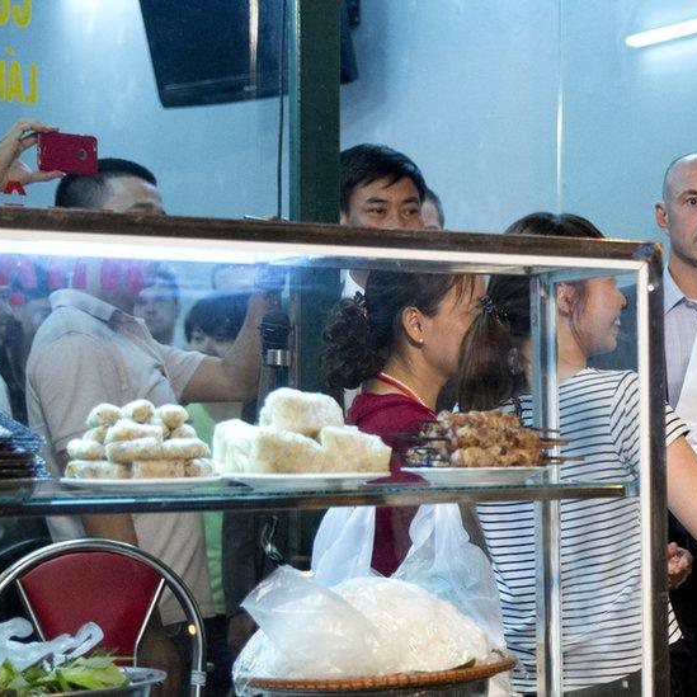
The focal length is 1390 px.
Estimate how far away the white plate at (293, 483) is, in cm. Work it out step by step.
Opposite edges: (222, 478), (388, 476)
True size: about 23.3 cm
Apparent size = sqrt((388 - 222)^2 + (478 - 476)^2) = 166 px
Distance from the camera = focal length * true size / apparent size = 1390 * 23.3 / 166 = 195.1 cm
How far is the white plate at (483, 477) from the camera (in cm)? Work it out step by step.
Opposite edges: (404, 471), (547, 469)
True size: about 21.5 cm
Apparent size = sqrt((547 - 404)^2 + (471 - 469)^2) = 143 px
Distance from the camera = focal length * true size / apparent size = 1390 * 21.5 / 143 = 209.0 cm
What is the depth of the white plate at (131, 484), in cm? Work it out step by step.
Opposite edges: (62, 485), (222, 484)
True size: about 21.5 cm
Apparent size = sqrt((222 - 62)^2 + (485 - 484)^2) = 160 px
Distance from the camera = focal length * true size / apparent size = 1390 * 21.5 / 160 = 186.8 cm
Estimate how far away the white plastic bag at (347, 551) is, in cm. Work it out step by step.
Opposite edges: (336, 507), (336, 584)
True size: about 13.2 cm
Apparent size = 584 - 507 = 77 px
Distance from the camera = focal length * true size / apparent size = 1390 * 13.2 / 77 = 238.3 cm
